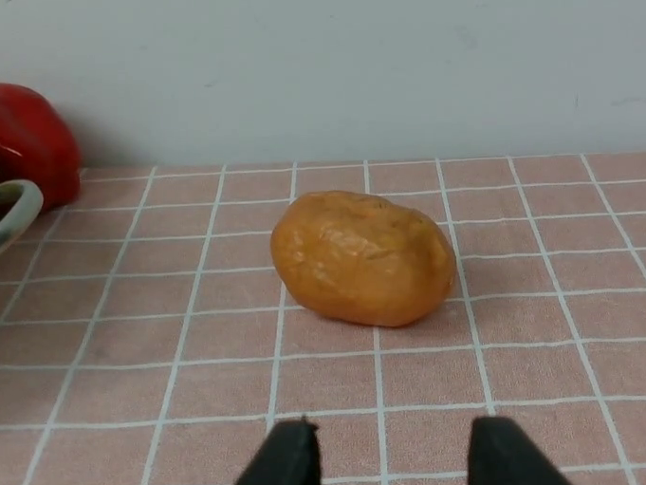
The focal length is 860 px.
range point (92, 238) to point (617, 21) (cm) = 34.2
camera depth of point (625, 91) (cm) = 54.7
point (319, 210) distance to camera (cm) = 40.5
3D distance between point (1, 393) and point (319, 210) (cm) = 16.6
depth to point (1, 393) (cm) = 39.7
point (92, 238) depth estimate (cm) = 51.3
